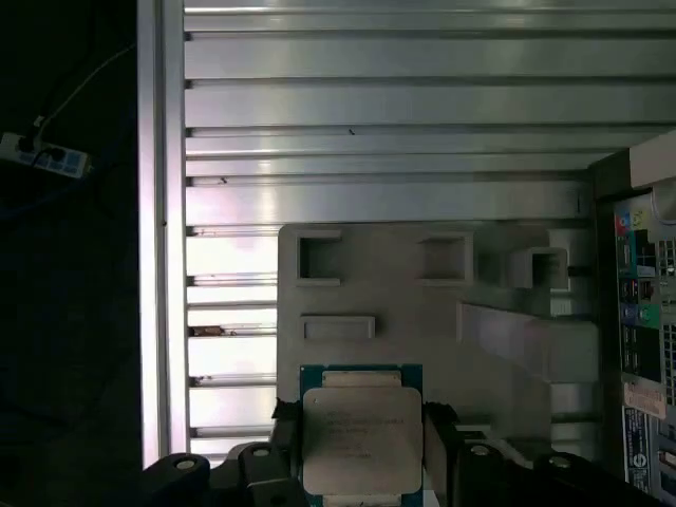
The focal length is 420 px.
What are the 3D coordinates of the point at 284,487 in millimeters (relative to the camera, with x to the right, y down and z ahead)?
(-11, 51, 92)

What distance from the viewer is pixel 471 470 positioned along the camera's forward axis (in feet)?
0.34

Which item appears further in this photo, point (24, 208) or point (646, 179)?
point (24, 208)

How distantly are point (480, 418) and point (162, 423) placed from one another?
0.25 metres

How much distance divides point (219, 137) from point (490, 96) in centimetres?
22.4

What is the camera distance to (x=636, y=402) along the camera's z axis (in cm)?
30.7

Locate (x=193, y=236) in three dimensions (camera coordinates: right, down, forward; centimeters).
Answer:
(-11.4, -1.9, 33.5)

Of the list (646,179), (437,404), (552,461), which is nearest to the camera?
(552,461)

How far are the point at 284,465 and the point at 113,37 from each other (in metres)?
1.38

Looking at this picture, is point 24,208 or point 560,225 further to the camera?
point 24,208

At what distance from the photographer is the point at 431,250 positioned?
330mm

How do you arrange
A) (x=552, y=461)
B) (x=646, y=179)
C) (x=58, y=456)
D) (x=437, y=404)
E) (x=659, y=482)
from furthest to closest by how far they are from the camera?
(x=58, y=456)
(x=659, y=482)
(x=646, y=179)
(x=437, y=404)
(x=552, y=461)

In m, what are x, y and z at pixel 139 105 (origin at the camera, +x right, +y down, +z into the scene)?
(-0.153, -0.120, 0.323)

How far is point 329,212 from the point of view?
0.34 meters

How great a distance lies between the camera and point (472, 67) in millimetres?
343

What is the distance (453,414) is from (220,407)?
23.8 centimetres

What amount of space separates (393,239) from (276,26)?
7.80 inches

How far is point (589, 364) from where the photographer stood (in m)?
0.19

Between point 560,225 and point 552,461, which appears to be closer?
point 552,461

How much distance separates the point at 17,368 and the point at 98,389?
0.742 ft

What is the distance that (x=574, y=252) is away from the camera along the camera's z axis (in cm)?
34.1

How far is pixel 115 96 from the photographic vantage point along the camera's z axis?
114.3 cm

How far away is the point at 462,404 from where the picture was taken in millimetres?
328
